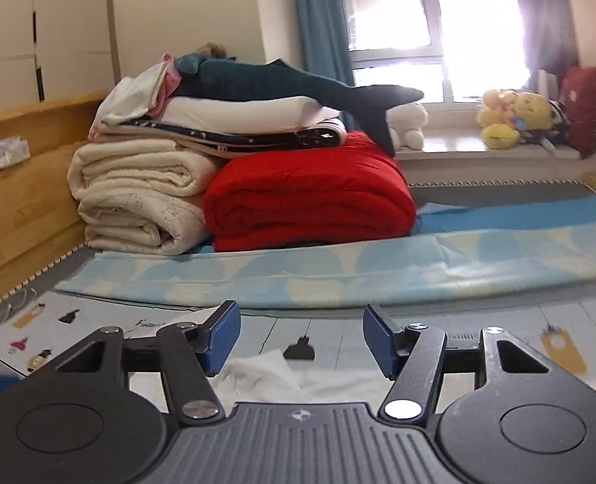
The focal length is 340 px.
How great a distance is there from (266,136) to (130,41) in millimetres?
1122

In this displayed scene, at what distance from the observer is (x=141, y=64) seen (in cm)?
141.8

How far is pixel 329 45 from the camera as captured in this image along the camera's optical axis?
1724mm

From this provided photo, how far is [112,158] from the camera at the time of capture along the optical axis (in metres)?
1.062

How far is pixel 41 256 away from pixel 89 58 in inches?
38.30

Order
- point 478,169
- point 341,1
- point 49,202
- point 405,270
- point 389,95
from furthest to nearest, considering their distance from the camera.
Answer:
point 341,1
point 478,169
point 49,202
point 389,95
point 405,270

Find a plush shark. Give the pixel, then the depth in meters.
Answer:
[287, 81], 1.000 meters

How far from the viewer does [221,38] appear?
127.8cm

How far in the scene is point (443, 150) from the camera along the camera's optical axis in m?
1.259

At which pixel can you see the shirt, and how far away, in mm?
(268, 373), 535 mm

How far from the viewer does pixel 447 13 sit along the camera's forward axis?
168.2 centimetres

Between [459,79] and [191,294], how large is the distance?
2.039 meters

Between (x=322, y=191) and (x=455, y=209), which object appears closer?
(x=322, y=191)

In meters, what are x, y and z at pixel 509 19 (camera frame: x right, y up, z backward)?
(1.346, 1.401, -1.531)

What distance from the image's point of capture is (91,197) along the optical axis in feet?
3.530

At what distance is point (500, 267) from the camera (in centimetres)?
68.8

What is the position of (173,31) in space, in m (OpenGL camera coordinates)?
(-0.590, 0.979, -1.313)

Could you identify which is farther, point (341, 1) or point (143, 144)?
point (341, 1)

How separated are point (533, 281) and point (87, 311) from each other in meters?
1.068
